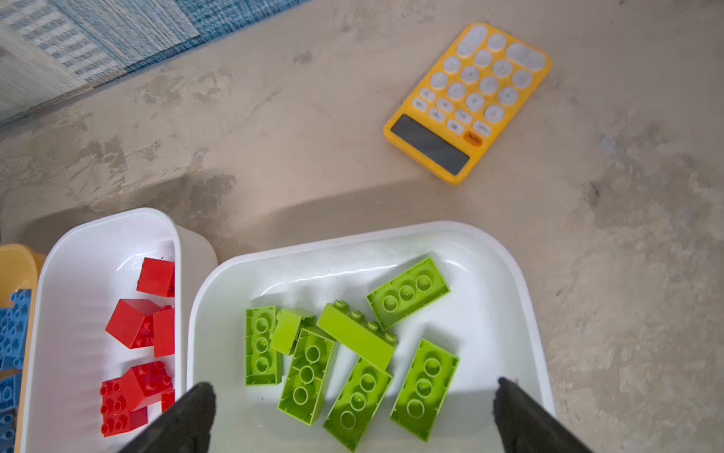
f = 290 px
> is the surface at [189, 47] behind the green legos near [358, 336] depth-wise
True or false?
True
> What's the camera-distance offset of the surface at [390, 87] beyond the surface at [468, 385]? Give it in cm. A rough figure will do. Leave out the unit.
7
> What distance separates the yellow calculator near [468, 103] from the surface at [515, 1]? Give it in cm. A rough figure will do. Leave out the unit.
12
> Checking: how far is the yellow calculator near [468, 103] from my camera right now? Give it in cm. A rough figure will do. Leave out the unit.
27
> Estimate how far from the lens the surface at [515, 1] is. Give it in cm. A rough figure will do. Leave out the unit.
30
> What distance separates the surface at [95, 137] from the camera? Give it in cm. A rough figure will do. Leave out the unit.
39
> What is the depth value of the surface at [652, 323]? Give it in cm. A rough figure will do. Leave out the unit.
22
